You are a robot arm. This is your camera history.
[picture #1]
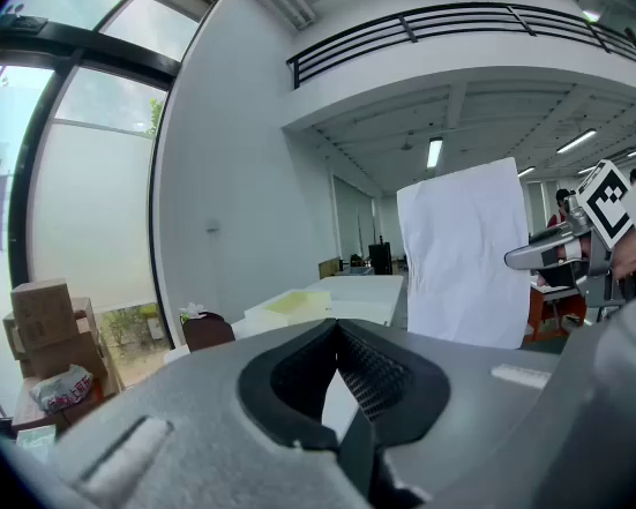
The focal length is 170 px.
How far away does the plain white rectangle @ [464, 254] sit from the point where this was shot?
about 215 mm

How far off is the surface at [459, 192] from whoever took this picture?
about 203 mm

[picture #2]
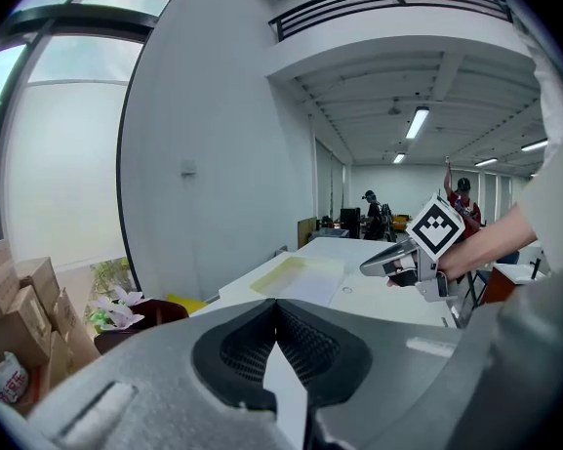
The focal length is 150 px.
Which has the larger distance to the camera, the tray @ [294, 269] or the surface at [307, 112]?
the surface at [307, 112]

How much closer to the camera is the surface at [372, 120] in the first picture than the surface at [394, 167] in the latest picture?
2275 mm

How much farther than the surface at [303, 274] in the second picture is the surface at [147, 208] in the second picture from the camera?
about 101 mm

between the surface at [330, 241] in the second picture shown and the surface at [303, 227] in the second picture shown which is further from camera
the surface at [303, 227] in the second picture shown

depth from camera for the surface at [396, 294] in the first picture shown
about 810 mm

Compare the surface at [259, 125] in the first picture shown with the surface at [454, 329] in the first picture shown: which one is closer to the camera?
the surface at [454, 329] in the first picture shown

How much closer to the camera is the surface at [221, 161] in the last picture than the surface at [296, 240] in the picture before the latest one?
1005 mm

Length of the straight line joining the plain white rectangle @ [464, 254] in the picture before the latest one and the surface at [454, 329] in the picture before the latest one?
about 125 mm

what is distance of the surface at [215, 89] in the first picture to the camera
about 986 mm

